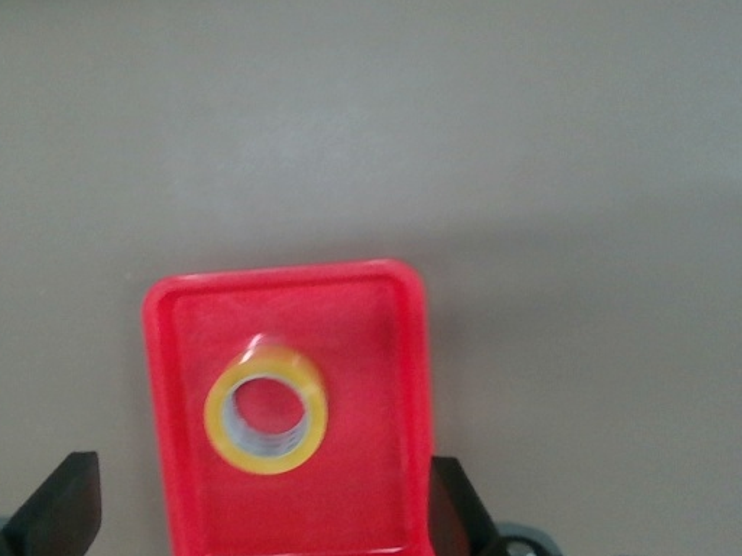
Estimate the left/right move needed to align the gripper with the tape. Measure in cm. Number only. Positive means right.
Answer:
-3.7
